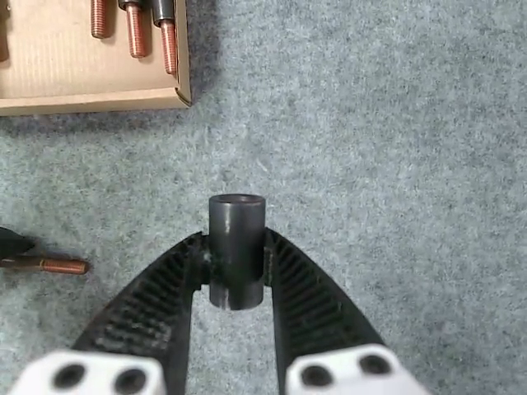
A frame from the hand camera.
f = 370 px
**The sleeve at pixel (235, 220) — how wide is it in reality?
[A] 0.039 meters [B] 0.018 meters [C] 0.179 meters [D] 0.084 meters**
B

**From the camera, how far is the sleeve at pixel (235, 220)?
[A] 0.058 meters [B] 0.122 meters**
B

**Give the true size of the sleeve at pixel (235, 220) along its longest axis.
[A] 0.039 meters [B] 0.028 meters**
A

